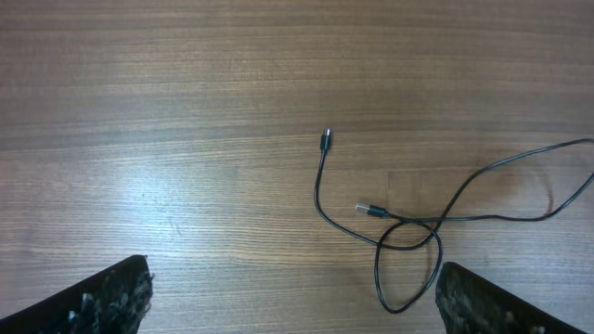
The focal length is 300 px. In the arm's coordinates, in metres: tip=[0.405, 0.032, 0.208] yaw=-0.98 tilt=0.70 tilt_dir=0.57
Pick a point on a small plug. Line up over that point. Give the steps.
Small plug: pixel (376, 211)
Where the gripper would land: (290, 253)
Error right in the image ≈ 0.089 m
Error up in the image ≈ 0.043 m
Image right, in the arm's axes = (cos(yaw), sin(yaw)) = (cos(-0.98), sin(-0.98)) = (0.557, -0.830)
Image up, in the arm's axes = (-sin(yaw), cos(yaw)) = (0.830, 0.557)
Move = error right * image right + error up * image up = 0.089 * (0.557, -0.830) + 0.043 * (0.830, 0.557) = (0.085, -0.050) m
New position = tip + move = (0.405, 0.032) + (0.085, -0.050) = (0.490, -0.018) m
Distance to move = sqrt(0.085^2 + (-0.050)^2) = 0.099 m
Already lined up (within 0.02 m)? 0.099 >= 0.02, so no
